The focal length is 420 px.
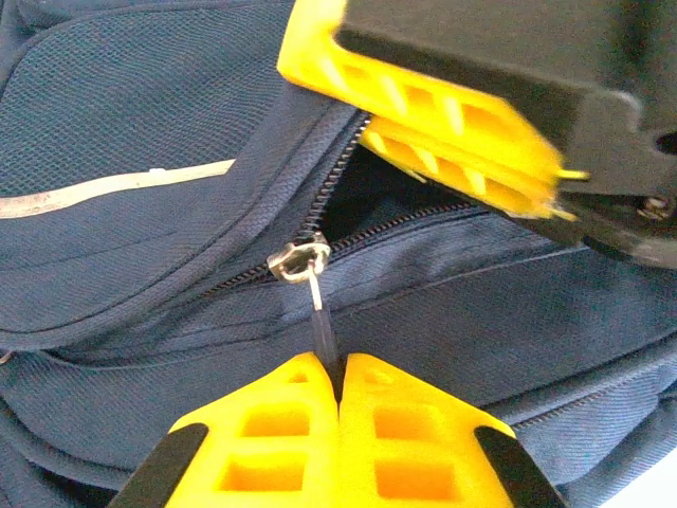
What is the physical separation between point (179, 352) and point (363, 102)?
3.43 inches

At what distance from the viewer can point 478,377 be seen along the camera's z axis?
0.12m

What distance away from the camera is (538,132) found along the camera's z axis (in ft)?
0.17

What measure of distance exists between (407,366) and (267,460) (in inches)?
2.56

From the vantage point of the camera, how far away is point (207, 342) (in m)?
0.12

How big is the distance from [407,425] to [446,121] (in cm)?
5.1

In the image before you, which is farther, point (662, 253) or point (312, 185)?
point (312, 185)

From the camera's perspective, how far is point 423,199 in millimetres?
133

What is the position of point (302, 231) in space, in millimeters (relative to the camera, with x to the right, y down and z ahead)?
(-8, -5, 97)

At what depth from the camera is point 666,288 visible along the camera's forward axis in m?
0.13

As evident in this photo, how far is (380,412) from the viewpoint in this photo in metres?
0.07

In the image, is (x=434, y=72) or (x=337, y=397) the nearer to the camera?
(x=434, y=72)

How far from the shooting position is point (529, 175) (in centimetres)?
6.3

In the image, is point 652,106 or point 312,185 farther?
point 312,185

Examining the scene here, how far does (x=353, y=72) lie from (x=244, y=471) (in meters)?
0.07

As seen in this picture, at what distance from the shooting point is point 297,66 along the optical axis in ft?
0.23

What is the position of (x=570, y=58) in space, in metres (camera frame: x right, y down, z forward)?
(0.026, -0.021, 0.045)

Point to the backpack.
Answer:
[160, 118]
